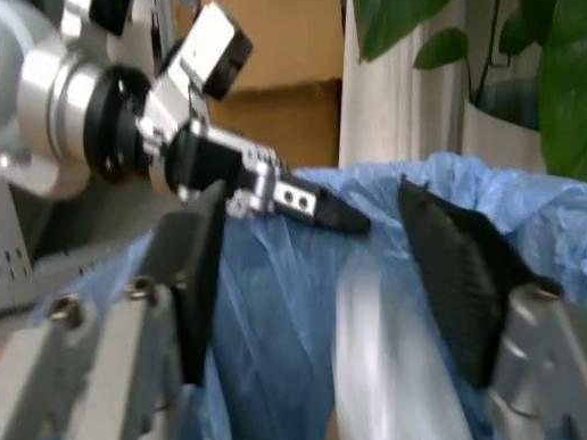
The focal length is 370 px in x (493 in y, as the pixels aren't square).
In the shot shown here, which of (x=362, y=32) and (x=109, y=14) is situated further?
(x=362, y=32)

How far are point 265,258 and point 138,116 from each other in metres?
0.12

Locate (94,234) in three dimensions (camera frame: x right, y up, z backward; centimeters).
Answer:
(-56.3, -3.1, -101.2)

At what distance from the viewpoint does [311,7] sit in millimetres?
811

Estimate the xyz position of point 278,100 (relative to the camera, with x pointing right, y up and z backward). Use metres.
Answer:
(-0.037, 0.212, -0.861)

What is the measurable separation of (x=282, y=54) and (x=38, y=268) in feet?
2.40

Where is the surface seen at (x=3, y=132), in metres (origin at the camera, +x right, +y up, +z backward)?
(-0.221, 0.050, -0.265)

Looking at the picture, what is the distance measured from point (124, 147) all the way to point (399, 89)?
0.58 m

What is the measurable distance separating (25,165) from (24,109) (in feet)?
0.15

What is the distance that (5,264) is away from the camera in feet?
2.84

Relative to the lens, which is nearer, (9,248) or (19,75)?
(19,75)

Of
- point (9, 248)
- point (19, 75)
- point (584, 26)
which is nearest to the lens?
point (19, 75)

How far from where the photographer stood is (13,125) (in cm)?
26.4

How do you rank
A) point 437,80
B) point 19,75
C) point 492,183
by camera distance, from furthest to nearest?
point 437,80 → point 19,75 → point 492,183

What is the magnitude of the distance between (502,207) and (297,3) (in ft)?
2.35

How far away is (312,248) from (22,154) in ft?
0.78

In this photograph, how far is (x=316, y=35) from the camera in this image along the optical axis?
2.660 ft

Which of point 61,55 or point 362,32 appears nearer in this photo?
point 61,55

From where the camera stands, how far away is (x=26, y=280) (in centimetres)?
89.3

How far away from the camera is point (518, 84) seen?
17.66 inches

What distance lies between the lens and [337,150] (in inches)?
37.66

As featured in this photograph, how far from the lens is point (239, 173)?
25.6cm

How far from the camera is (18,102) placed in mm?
252
